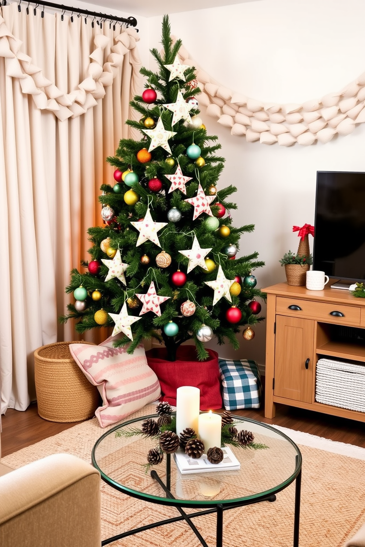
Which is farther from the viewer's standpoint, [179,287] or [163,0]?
[163,0]

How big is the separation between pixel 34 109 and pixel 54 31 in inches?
20.0

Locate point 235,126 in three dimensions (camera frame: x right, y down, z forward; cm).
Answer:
(34, -95, 353)

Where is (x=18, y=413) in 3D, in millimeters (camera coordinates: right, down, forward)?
(-935, 799, 3117)

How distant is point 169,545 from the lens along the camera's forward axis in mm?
1914

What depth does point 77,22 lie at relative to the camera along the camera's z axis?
10.9 feet

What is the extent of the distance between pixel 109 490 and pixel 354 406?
1314mm

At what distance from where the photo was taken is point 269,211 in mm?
3635

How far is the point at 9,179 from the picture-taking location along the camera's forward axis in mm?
2994

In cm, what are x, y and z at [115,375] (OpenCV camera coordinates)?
(-36, 55, 291)

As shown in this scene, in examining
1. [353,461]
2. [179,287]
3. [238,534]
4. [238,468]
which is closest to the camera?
[238,468]

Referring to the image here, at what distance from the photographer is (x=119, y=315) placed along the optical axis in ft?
9.62

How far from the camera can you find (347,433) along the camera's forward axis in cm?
288

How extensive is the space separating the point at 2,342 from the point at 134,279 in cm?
82

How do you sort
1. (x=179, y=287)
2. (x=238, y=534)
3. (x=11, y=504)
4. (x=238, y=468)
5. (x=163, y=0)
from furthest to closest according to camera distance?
(x=163, y=0)
(x=179, y=287)
(x=238, y=534)
(x=238, y=468)
(x=11, y=504)

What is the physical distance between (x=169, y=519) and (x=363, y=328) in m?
1.57

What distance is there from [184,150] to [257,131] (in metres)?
0.67

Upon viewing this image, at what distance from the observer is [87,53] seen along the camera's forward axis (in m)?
3.38

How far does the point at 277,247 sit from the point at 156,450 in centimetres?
217

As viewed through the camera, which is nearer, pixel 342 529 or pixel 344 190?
pixel 342 529

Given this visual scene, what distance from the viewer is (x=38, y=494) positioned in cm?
108

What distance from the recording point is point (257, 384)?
10.4 ft

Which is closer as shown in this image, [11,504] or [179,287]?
[11,504]
